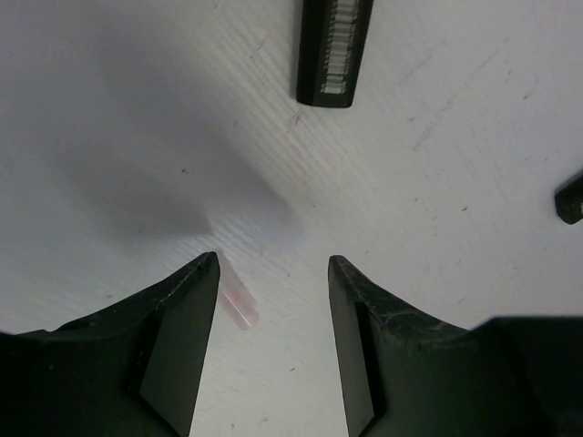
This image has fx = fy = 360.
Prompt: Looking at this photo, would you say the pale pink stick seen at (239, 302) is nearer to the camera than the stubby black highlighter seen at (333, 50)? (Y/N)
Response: N

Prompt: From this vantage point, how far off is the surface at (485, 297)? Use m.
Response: 0.237 meters

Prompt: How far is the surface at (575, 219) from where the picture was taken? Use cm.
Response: 21.1 centimeters

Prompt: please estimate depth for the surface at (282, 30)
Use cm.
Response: 13.5 centimeters

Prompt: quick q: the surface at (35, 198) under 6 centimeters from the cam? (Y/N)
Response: N

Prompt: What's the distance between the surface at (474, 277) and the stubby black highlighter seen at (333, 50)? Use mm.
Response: 170 millimeters

